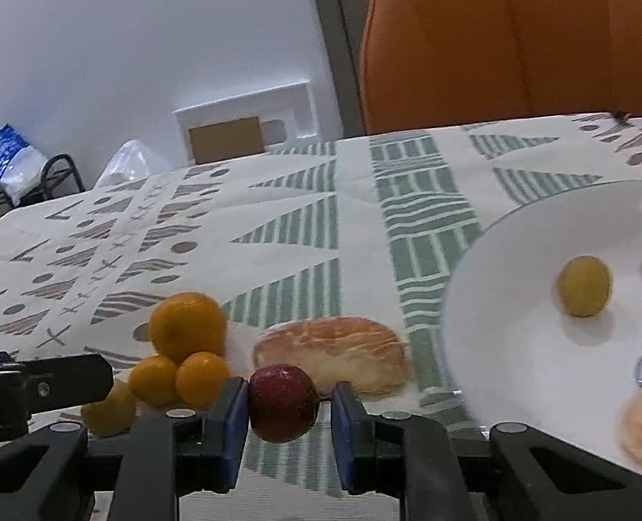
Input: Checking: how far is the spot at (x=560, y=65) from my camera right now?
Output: approx. 65.6 cm
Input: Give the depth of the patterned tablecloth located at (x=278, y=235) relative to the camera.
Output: approx. 34.7 cm
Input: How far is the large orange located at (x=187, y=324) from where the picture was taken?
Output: approx. 24.0 cm
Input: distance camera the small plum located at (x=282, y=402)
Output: approx. 12.5 cm
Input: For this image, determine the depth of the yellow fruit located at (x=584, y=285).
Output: approx. 21.2 cm
